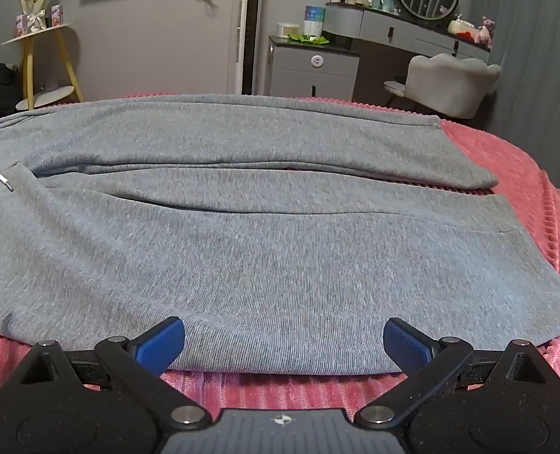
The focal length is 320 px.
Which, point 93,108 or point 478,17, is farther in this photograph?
point 478,17

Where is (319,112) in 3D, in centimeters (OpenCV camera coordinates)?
(7.4, -21.6, 58.0)

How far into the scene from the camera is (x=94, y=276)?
0.720 ft

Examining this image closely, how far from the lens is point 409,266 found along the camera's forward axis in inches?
11.00

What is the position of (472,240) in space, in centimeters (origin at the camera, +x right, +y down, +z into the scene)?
(22.4, 1.3, 33.0)

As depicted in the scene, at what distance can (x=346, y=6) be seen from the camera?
1.230 metres

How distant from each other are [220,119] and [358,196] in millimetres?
283

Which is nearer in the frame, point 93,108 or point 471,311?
point 471,311

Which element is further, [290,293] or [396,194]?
[396,194]

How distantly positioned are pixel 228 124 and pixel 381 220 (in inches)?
11.99

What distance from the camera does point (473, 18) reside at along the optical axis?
136.5cm

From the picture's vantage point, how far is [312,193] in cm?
36.0

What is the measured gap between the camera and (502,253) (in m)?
0.318

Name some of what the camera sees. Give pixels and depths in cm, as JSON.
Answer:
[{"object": "pale chair", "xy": [447, 82], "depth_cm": 117.4}, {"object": "pink bedspread", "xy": [559, 220], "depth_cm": 38.7}]

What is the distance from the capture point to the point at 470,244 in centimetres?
32.3

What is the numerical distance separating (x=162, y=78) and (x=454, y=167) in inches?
68.88

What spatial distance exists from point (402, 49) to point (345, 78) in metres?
0.333

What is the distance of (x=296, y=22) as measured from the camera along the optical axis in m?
1.480
